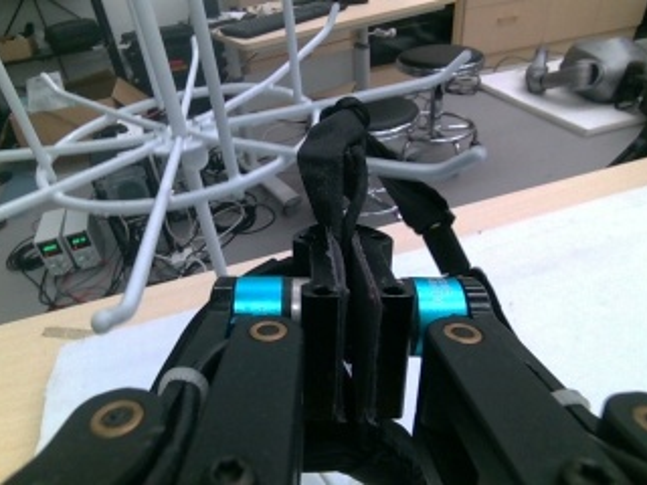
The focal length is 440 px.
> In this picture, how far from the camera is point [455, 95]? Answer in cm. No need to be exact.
260
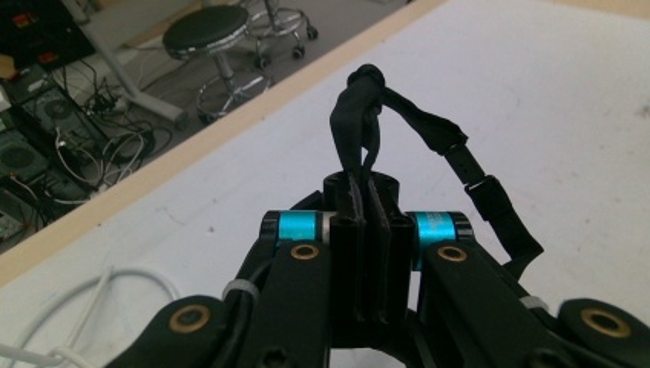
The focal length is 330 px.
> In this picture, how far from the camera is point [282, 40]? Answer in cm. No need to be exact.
189
